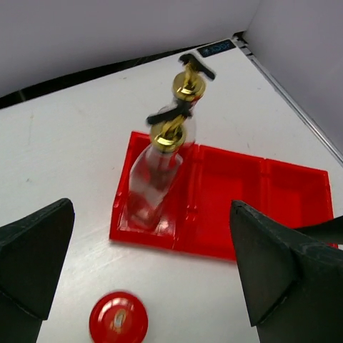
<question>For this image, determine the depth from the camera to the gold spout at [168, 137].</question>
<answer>approx. 263 mm</answer>
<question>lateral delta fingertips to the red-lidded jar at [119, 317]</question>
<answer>left 40 mm</answer>
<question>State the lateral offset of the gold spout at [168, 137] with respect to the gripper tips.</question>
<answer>right 12 mm</answer>
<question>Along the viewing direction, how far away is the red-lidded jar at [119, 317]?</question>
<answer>approx. 310 mm</answer>
